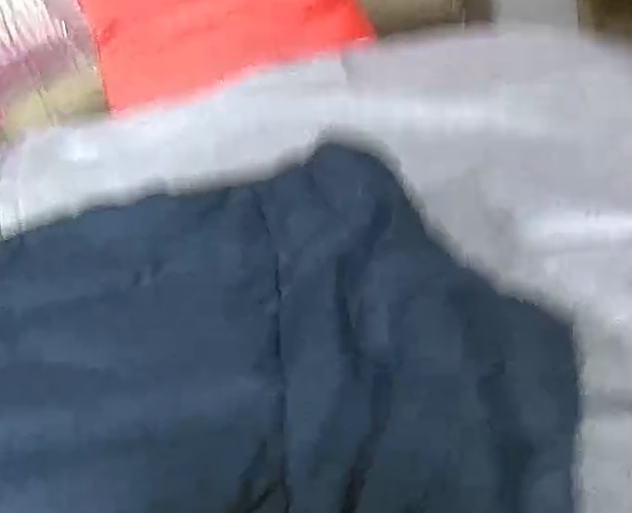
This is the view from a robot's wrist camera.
Question: Order the point at (125, 464) and the point at (547, 324) by distance to the camera: which is closest?
Answer: The point at (125, 464).

Question: The point at (189, 231) closer than 10 centimetres to the lens?
Answer: No.

Question: How far apart, point to point, are the point at (321, 196) and the point at (125, 464)?
Answer: 15.2 centimetres.

Question: What is the distance between the camera and the point at (321, 196)?
Answer: 26.8 centimetres.

Question: What is the distance between the camera and the point at (277, 393)?
Answer: 18.0 centimetres.

Question: Find the depth of the point at (368, 160).
Answer: 28.2 centimetres.

Question: How far does the point at (373, 197) lie from the point of view of this shot?
Answer: 25.6 centimetres.

Question: Can you measure the point at (547, 324) to the point at (373, 197)?
Answer: 9.6 centimetres.

